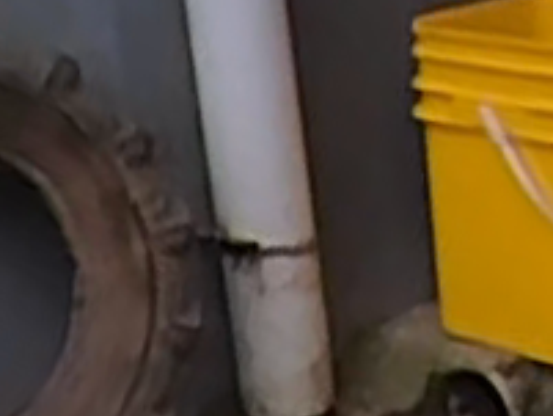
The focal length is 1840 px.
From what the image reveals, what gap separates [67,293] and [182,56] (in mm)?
243

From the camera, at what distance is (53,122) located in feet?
5.352

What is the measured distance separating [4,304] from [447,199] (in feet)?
1.499

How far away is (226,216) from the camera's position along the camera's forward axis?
1783mm

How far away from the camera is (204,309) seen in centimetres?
175.0

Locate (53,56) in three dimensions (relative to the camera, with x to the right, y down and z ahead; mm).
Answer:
(-196, -133, 1619)

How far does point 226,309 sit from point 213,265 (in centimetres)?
6.5

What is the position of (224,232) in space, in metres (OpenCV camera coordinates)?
(-0.051, 0.024, 1.787)

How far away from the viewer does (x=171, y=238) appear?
5.590 feet

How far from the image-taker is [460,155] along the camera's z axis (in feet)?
5.881

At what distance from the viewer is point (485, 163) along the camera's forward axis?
1.772m

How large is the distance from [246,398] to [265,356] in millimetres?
49

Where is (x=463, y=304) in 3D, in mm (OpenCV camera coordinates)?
(197, 101, 1935)

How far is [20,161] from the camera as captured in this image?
1.633m

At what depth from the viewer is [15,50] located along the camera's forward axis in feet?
5.291

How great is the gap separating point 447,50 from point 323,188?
7.89 inches

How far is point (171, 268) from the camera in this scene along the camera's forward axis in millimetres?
1714
